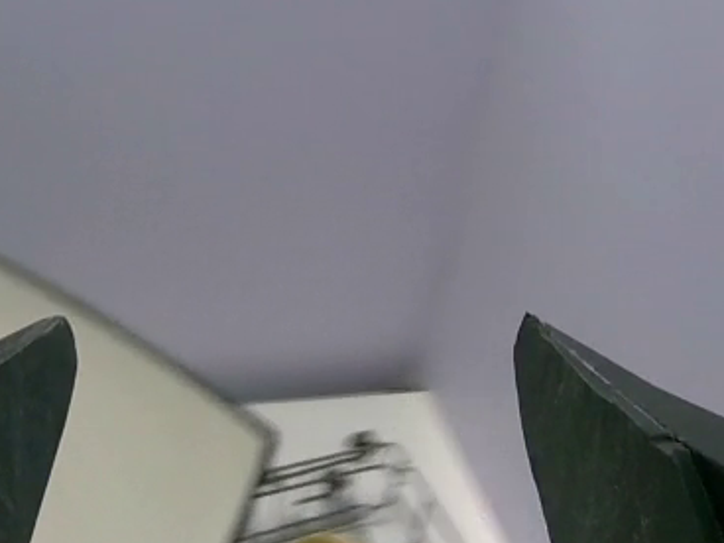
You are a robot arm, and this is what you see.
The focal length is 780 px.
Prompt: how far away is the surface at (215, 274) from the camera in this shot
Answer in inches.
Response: ~37.2 in

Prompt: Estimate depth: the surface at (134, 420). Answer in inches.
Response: ~12.6 in

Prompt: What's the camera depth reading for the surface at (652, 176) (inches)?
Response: ~26.2 in

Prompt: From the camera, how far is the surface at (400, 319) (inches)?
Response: ~42.8 in

